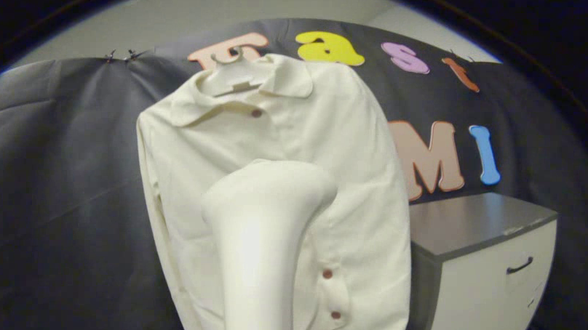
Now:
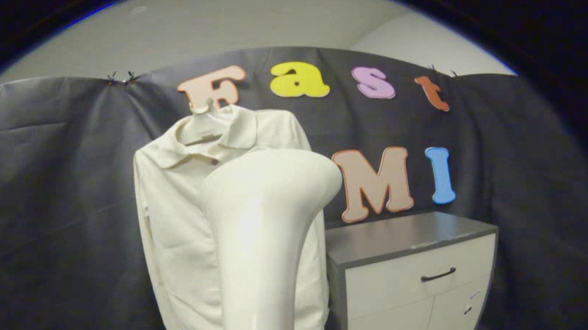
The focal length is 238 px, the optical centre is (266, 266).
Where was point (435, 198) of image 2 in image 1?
[483, 178]
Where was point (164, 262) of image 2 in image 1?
[186, 259]
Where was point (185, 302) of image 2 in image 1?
[216, 314]
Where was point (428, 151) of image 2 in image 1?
[471, 129]
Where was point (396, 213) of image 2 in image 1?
[448, 193]
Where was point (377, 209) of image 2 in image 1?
[430, 188]
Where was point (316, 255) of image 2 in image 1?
[405, 246]
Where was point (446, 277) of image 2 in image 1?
[524, 268]
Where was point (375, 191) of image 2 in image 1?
[427, 167]
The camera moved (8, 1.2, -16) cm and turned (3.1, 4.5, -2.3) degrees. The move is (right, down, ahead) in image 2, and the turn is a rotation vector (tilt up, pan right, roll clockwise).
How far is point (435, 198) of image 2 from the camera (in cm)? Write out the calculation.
In image 1: (483, 178)
Lens distortion: too large to triangulate
Depth by eye ~ 82.1 cm
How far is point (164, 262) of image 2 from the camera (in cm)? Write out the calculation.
In image 1: (186, 259)
Lens distortion: too large to triangulate
Depth by eye ~ 50.6 cm
